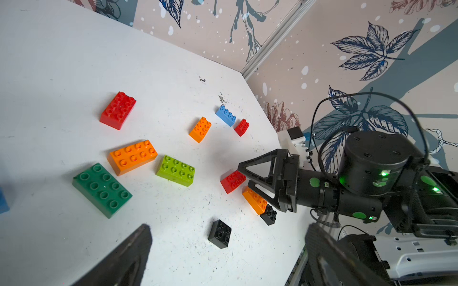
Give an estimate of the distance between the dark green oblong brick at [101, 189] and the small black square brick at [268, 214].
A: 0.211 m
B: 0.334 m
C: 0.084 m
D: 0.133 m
B: 0.334 m

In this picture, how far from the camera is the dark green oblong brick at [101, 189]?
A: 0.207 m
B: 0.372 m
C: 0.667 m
A: 0.207 m

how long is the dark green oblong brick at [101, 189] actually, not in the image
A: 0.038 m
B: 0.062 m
B: 0.062 m

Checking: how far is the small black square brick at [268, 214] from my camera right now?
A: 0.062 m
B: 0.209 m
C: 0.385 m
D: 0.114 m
C: 0.385 m

